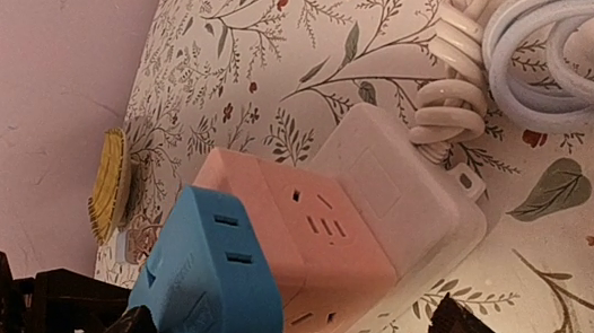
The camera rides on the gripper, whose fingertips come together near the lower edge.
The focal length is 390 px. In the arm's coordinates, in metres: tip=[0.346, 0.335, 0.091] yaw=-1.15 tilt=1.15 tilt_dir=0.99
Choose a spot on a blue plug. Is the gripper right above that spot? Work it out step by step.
Blue plug: pixel (204, 285)
Spot straight below the gripper: (446, 305)
Offset right in the image: about 0.000 m
Offset up in the image: about 0.011 m
Image right, in the arm's axes = (cos(yaw), sin(yaw)) = (cos(-1.15), sin(-1.15)) = (0.408, -0.913)
Image up, in the arm's axes = (-sin(yaw), cos(yaw)) = (0.913, 0.408)
Move = offset right * image right + offset up * image up = 0.000 * (0.408, -0.913) + 0.011 * (0.913, 0.408) = (0.010, 0.004) m
Goal = tip + move = (0.346, 0.335) + (0.010, 0.004) = (0.356, 0.339) m
Length of the move = sqrt(0.010^2 + 0.004^2) = 0.011 m
Lined up (within 0.02 m)? 0.011 < 0.02, so yes
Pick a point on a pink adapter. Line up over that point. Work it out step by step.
Pink adapter: pixel (333, 271)
Spot straight below the gripper: (446, 305)
Offset right in the image: about -0.004 m
Offset up in the image: about 0.016 m
Image right, in the arm's axes = (cos(yaw), sin(yaw)) = (cos(-1.15), sin(-1.15)) = (0.408, -0.913)
Image up, in the arm's axes = (-sin(yaw), cos(yaw)) = (0.913, 0.408)
Move = offset right * image right + offset up * image up = -0.004 * (0.408, -0.913) + 0.016 * (0.913, 0.408) = (0.013, 0.010) m
Goal = tip + move = (0.346, 0.335) + (0.013, 0.010) = (0.359, 0.345) m
Length of the move = sqrt(0.013^2 + 0.010^2) = 0.016 m
Lined up before moving (within 0.02 m)? 0.016 < 0.02, so yes
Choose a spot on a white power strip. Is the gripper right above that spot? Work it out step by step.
White power strip: pixel (418, 207)
Spot straight below the gripper: (446, 305)
Offset right in the image: about 0.011 m (as if seen from straight overhead; perspective puts the point's pixel left of the landing spot)
Offset up in the image: about 0.037 m
Image right, in the arm's axes = (cos(yaw), sin(yaw)) = (cos(-1.15), sin(-1.15)) = (0.408, -0.913)
Image up, in the arm's axes = (-sin(yaw), cos(yaw)) = (0.913, 0.408)
Move = offset right * image right + offset up * image up = 0.011 * (0.408, -0.913) + 0.037 * (0.913, 0.408) = (0.038, 0.005) m
Goal = tip + move = (0.346, 0.335) + (0.038, 0.005) = (0.384, 0.340) m
Length of the move = sqrt(0.038^2 + 0.005^2) = 0.038 m
Lined up (within 0.02 m)? 0.038 >= 0.02, so no
